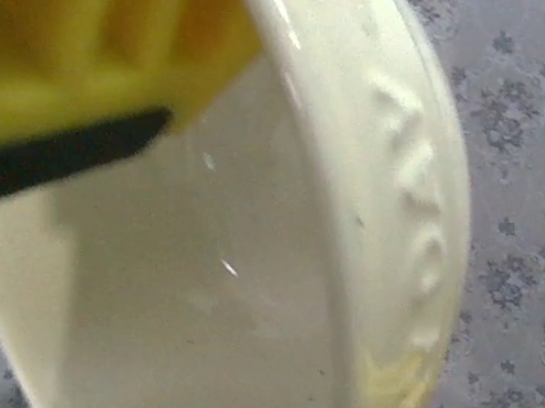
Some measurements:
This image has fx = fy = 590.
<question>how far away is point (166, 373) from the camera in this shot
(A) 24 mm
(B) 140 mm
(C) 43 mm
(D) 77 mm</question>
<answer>(B) 140 mm</answer>
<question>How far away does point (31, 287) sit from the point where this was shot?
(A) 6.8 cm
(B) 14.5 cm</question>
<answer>(B) 14.5 cm</answer>
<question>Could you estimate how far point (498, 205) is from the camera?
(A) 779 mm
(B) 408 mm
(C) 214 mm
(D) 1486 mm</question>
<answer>(B) 408 mm</answer>
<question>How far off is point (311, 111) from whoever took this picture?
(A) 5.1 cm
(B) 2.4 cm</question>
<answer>(A) 5.1 cm</answer>
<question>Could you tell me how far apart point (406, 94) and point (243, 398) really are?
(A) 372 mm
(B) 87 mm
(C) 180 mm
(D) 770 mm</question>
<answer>(B) 87 mm</answer>
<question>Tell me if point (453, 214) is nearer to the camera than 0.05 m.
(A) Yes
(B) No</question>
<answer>(B) No</answer>
